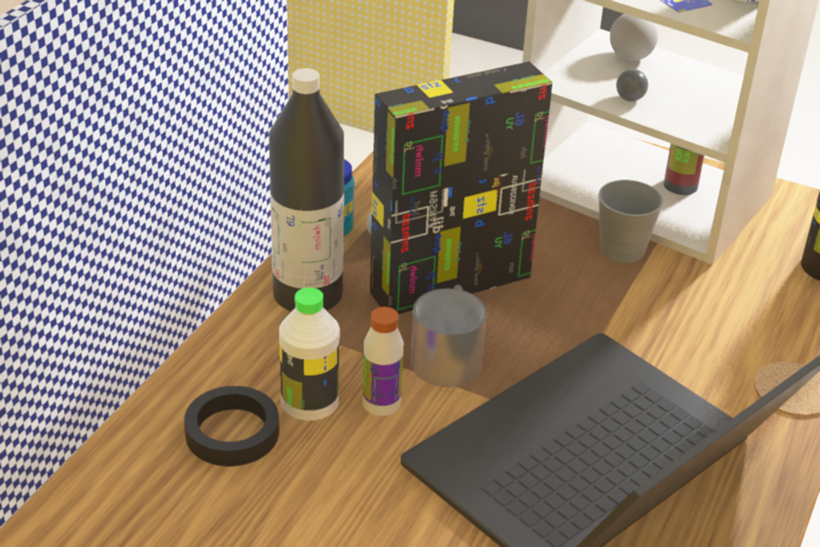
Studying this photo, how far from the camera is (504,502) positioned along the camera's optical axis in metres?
1.43

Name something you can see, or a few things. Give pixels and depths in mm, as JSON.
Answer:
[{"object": "bottle", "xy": [383, 363], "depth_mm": 1502}]

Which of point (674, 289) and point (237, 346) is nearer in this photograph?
point (237, 346)

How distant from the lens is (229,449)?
1463 mm

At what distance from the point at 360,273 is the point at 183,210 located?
0.47m

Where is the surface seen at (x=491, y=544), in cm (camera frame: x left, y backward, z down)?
(-8.4, -140.3, 27.8)

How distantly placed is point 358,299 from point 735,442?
1.660 ft

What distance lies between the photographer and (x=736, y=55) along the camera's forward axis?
374.6cm

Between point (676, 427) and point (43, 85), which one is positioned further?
point (43, 85)

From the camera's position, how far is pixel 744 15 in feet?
5.49

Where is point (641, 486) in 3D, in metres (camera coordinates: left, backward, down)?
(-0.203, -1.199, 0.188)

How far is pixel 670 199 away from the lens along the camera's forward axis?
6.237ft

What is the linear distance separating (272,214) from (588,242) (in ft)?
1.49

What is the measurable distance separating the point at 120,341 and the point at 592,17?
2.781ft

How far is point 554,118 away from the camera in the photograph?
6.400ft

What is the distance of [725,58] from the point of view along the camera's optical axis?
12.231 ft

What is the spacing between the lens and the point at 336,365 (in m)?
1.51

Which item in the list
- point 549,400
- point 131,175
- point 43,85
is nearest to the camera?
point 549,400
